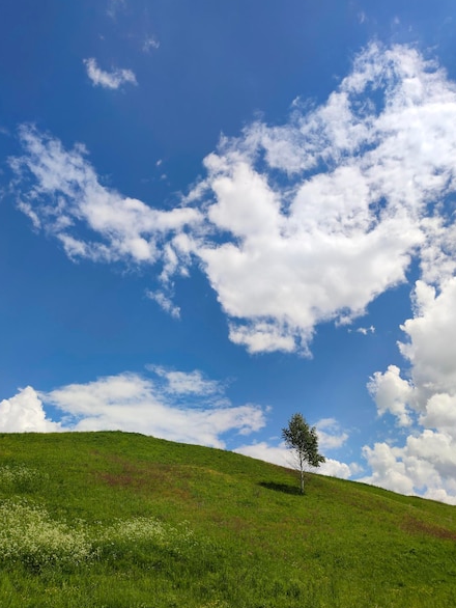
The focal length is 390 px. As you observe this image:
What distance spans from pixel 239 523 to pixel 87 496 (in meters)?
14.2

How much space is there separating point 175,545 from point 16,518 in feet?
38.3

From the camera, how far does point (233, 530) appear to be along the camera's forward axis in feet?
108

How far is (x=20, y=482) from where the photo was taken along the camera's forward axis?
122ft

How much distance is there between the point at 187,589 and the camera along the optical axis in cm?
2205

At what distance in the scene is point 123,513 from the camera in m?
33.2

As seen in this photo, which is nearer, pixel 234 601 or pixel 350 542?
pixel 234 601

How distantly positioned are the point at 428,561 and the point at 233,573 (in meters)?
17.4

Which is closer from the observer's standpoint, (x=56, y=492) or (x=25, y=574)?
(x=25, y=574)

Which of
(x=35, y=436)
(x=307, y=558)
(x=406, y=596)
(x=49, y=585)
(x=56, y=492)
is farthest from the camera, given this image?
(x=35, y=436)

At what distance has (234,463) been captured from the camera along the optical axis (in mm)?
65320

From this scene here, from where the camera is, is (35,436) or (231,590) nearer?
(231,590)

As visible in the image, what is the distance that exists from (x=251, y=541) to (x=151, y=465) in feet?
86.5

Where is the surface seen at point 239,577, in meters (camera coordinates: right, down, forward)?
(0.73, 16.76, 23.96)

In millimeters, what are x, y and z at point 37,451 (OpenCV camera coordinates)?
(-24867, 19501, 51400)

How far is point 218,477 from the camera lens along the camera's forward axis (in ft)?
171

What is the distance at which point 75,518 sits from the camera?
100ft

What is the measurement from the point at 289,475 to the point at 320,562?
37.8 m

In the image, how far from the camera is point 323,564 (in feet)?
91.5

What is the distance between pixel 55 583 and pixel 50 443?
141 feet

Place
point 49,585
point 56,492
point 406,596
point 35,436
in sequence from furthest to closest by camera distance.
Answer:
point 35,436 > point 56,492 > point 406,596 > point 49,585

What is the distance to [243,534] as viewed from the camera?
31.9 meters

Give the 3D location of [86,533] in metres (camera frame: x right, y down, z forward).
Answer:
(-9.81, 16.03, 27.30)
